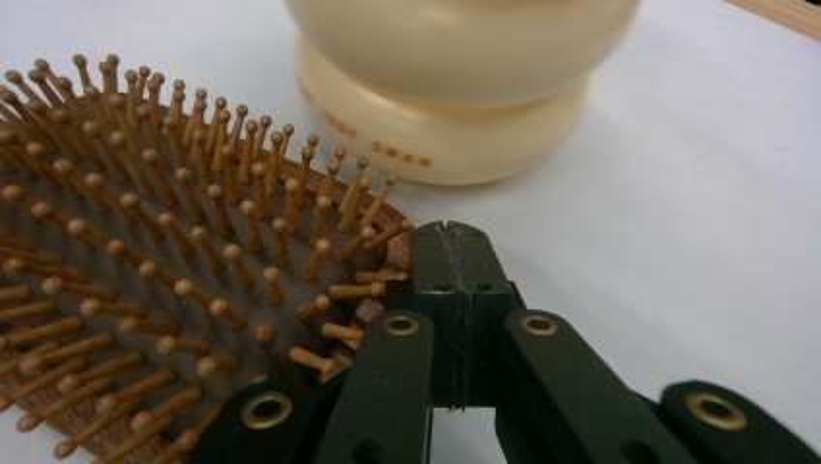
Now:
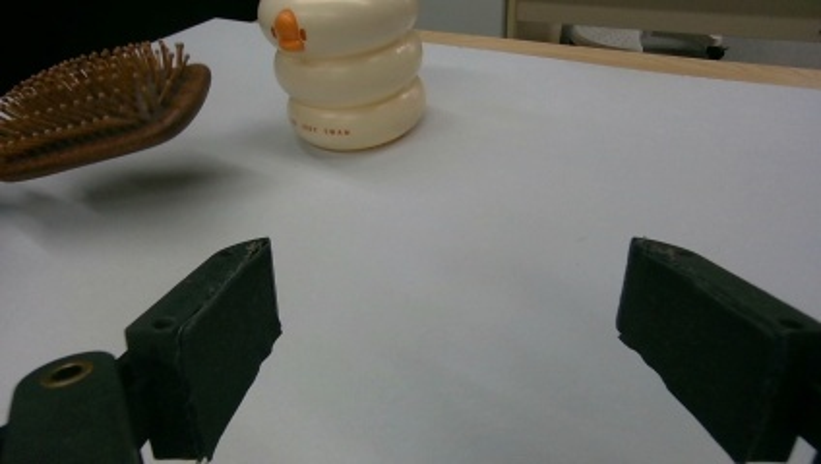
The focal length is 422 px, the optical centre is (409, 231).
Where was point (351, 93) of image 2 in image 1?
[461, 85]
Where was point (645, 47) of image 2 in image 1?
out of view
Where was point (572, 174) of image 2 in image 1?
out of view
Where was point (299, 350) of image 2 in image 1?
out of view
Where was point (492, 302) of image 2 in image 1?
out of view
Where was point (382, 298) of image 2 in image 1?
out of view
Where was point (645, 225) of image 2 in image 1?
out of view
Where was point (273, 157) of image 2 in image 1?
hidden
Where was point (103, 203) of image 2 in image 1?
out of view
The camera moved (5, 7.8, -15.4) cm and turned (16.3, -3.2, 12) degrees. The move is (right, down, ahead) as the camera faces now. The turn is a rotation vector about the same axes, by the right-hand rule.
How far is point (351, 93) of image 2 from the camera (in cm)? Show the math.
In image 1: (461, 85)
Lens distortion: small
With the camera's turn undone = (461, 85) rotated by (-16.3, 3.2, -12) degrees = (464, 200)
Disparity in x = 464 − 351 = 113 px
Pixels from centre = 464 − 409 = 55 px
Depth = (focal length × move right − pixels from centre × move ahead) / disparity = (422 × 5 − 55 × (-15.4)) / 113 = (2110 − (-847)) / 113 = 2957 / 113 = 26.2 cm
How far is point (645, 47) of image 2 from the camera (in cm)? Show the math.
In image 1: out of view, so can't triangulate
Estimated depth ≈ 173.9 cm
